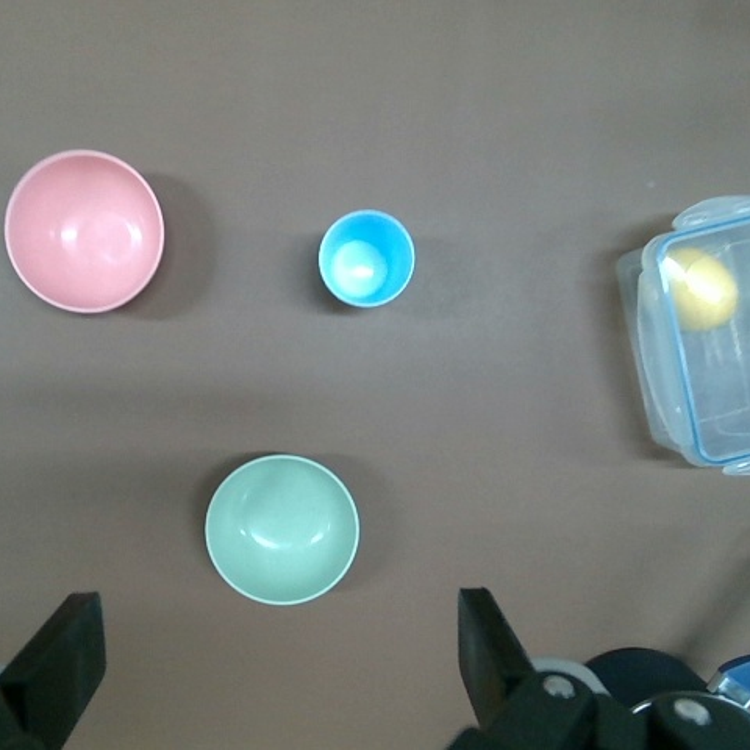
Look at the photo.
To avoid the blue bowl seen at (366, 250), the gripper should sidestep left.
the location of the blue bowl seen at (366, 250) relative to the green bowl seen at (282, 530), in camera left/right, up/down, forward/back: 8cm right, 26cm up and 2cm back
